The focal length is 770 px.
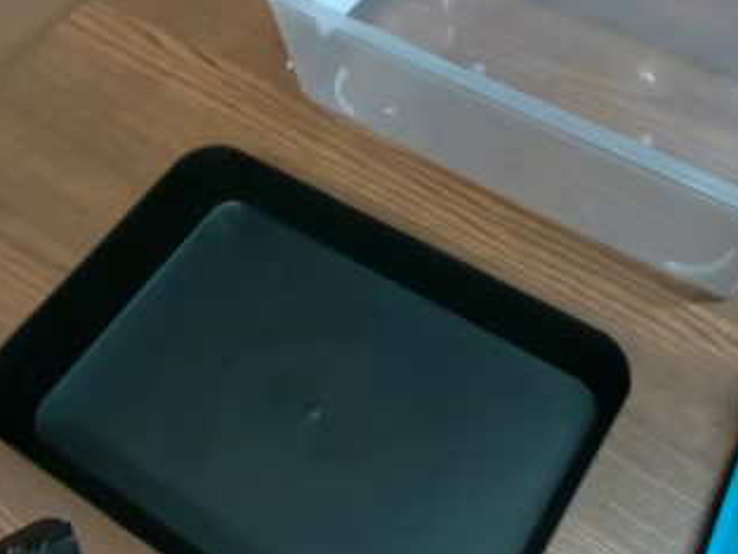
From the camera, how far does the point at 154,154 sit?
495 mm

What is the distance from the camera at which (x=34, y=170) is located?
50.0 cm

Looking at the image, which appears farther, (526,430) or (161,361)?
(161,361)

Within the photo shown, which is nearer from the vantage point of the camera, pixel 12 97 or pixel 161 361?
pixel 161 361

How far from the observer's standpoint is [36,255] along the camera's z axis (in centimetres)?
46.7

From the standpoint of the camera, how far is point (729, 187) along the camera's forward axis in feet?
1.040

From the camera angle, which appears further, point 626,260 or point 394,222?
point 394,222

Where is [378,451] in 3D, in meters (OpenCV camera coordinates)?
(0.005, 0.086, 0.378)

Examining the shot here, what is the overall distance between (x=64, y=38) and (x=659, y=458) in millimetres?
478

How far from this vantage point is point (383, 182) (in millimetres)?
462

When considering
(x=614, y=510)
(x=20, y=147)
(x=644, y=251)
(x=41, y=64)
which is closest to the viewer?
(x=614, y=510)

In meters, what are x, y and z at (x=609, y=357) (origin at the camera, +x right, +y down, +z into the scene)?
(0.116, 0.039, 0.360)

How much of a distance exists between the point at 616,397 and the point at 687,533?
0.071 m

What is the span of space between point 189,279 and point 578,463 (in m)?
0.235

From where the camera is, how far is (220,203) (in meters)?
0.461

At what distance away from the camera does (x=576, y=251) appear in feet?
1.382

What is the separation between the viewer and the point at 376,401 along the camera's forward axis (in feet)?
1.282

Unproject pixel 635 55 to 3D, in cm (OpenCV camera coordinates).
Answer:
(17.5, -14.6, 48.9)

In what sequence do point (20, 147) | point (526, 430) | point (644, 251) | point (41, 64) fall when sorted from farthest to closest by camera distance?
point (41, 64) > point (20, 147) > point (644, 251) > point (526, 430)

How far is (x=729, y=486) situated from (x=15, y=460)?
35.0cm

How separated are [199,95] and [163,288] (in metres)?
0.146

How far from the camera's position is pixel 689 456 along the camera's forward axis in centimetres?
35.6

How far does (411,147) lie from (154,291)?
0.171 m
